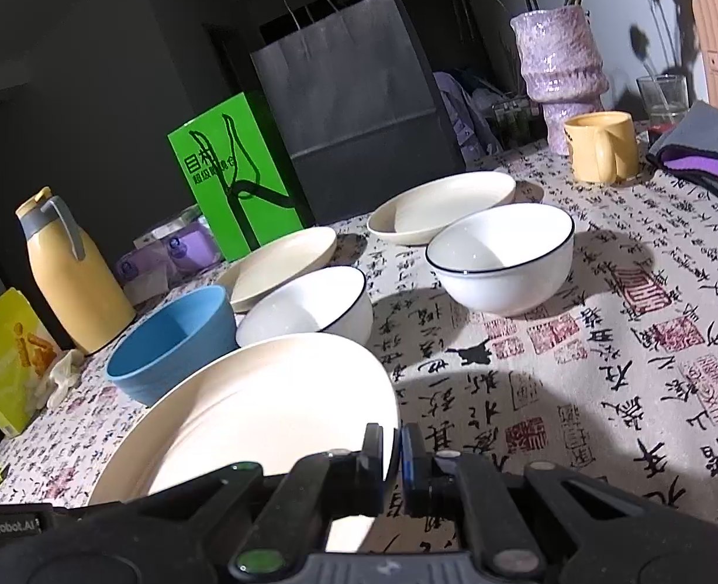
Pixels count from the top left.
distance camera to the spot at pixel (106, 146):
2.76 m
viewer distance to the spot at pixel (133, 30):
2.38 m
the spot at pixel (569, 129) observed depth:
0.49 m
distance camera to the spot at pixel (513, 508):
0.07 m
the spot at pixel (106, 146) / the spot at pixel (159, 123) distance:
0.50 m
